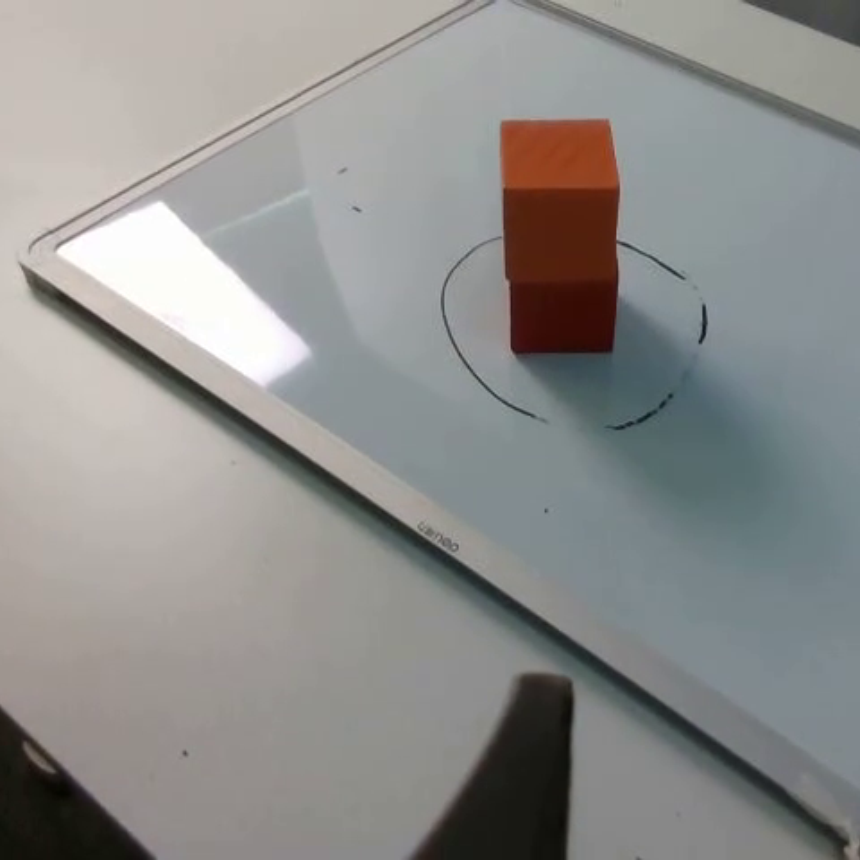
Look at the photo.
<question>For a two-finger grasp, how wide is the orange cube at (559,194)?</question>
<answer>4.8 cm</answer>
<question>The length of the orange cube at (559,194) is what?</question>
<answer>7.0 cm</answer>
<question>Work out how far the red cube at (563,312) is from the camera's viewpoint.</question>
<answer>50.9 cm</answer>
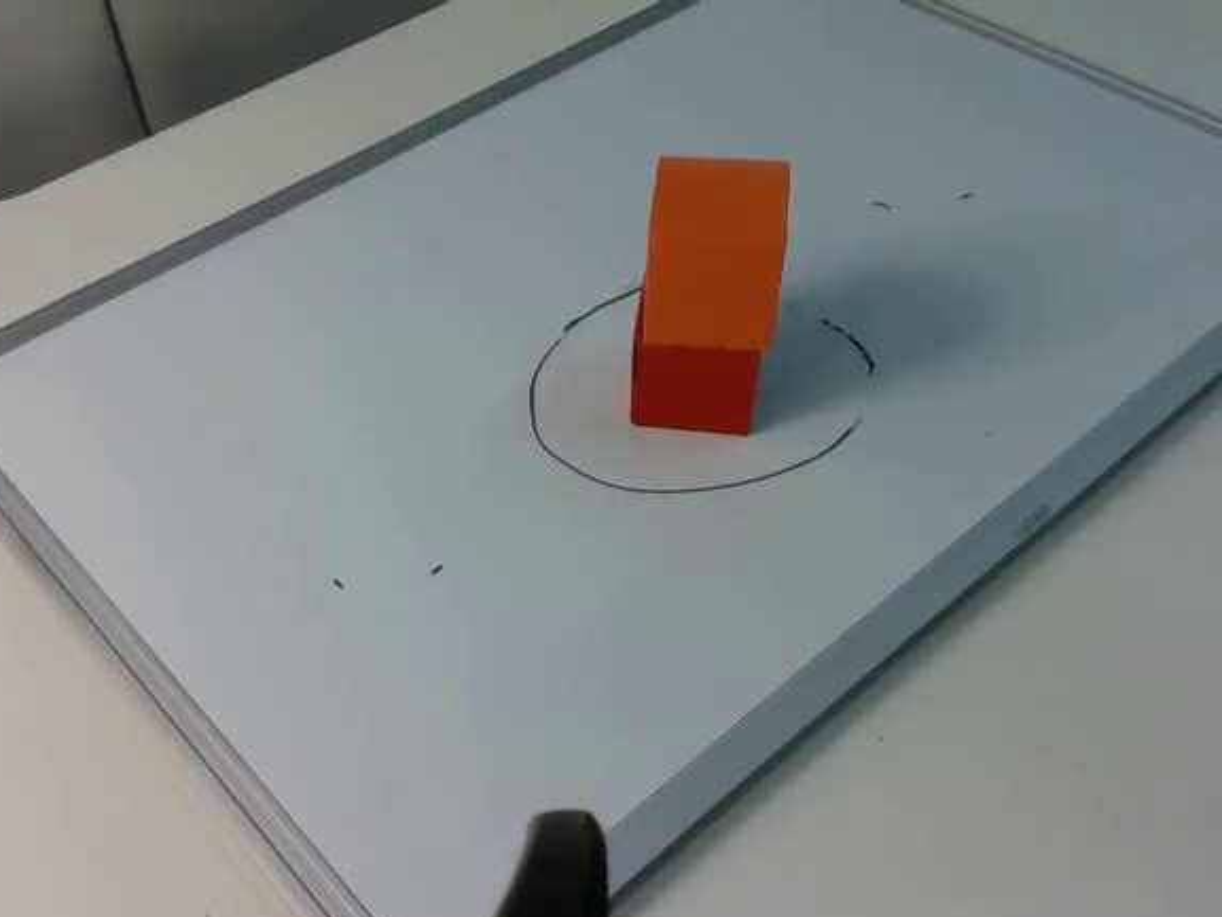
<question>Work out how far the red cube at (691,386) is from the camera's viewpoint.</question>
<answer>51.8 cm</answer>
